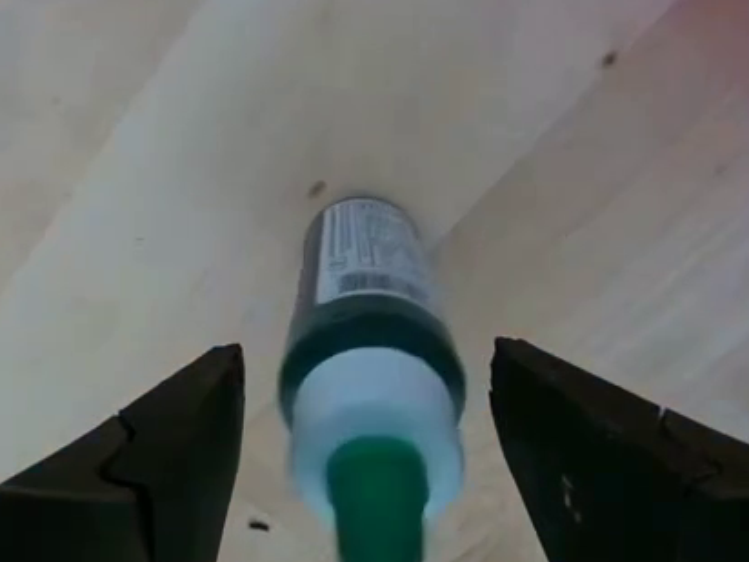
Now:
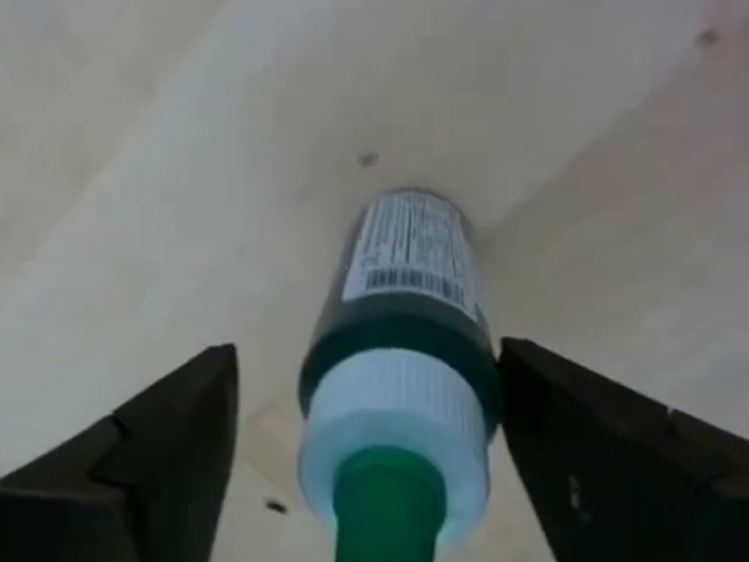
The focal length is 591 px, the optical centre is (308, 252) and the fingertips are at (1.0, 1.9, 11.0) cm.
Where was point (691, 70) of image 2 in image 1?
[598, 88]
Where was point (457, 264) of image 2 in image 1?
[416, 267]
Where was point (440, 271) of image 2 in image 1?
[404, 274]
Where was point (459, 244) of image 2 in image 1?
[415, 249]
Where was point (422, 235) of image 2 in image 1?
[382, 239]
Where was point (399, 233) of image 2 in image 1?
[360, 238]
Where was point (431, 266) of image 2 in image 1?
[395, 269]
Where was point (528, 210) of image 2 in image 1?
[471, 217]
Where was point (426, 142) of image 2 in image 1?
[370, 164]
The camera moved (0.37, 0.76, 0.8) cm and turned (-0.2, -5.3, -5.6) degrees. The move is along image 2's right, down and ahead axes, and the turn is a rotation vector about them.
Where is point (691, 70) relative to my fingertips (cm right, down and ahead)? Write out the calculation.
Match in image 1: (598, 88)
Lens distortion: small
With the camera's turn undone = (598, 88) rotated by (0.2, 5.3, 5.6) degrees = (685, 110)
Disparity in y = 110 - 70 = 40 px
Pixels from centre = 110 - 252 = -142 px
Depth = (focal length × move down - pixels from centre × move ahead) / disparity = (591 × 0.76 - (-142) × 0.8) / 40 = (449.16 - (-113.6)) / 40 = 562.76 / 40 = 14.1 cm
Right of the camera ≈ 9.3 cm
Down from the camera ≈ -4.4 cm
Offset = (right, down, depth) - fingertips = (9.3, -4.4, 14.1) - (1.0, 1.9, 11.0) = (8.3, -6.3, 3.1) cm
Between the fingers? no
